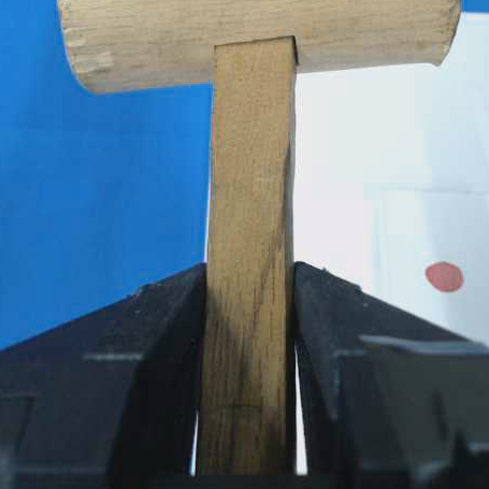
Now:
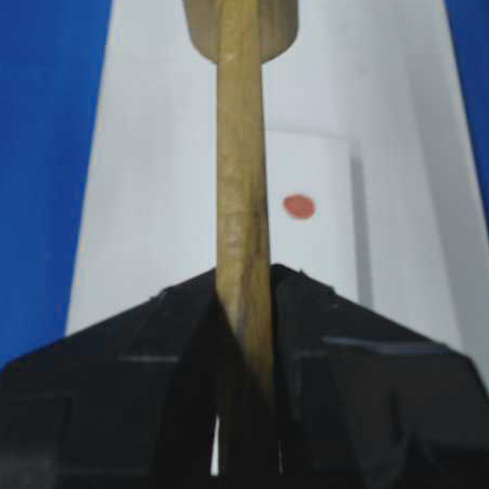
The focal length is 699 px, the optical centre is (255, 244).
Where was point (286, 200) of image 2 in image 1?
[428, 269]
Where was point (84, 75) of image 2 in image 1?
[191, 141]
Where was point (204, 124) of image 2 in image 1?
[325, 186]
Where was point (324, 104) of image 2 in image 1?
[456, 155]
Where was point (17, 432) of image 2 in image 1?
on the gripper
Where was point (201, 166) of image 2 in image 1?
[325, 234]
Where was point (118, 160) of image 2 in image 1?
hidden
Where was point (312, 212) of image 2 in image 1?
[459, 284]
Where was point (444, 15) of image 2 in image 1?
out of view
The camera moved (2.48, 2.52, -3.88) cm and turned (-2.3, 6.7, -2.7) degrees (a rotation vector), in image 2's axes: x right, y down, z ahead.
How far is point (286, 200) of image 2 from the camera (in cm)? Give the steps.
Same point in image 1: (428, 269)
Lens distortion: small
Without the rotation = (428, 269) rotated by (2.3, -6.7, 2.7) degrees = (343, 247)
Disparity in x = 343 - 286 = 57 px
Pixels from centre = 343 - 255 = 88 px
Depth = (focal length * move right - pixels from centre * move ahead) / disparity = (699 * 2.48 - 88 * (-3.88)) / 57 = (1733.52 - (-341.44)) / 57 = 2074.96 / 57 = 36.4 cm
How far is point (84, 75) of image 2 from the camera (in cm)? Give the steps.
Same point in image 1: (191, 141)
Lens distortion: small
Without the rotation = (191, 141) rotated by (2.3, -6.7, 2.7) degrees = (112, 105)
Disparity in y = 105 - 75 = 30 px
Pixels from centre = 105 - 244 = -139 px
Depth = (focal length * move down - pixels from centre * move ahead) / disparity = (699 * 2.52 - (-139) * (-3.88)) / 30 = (1761.48 - 539.32) / 30 = 1222.16 / 30 = 40.7 cm
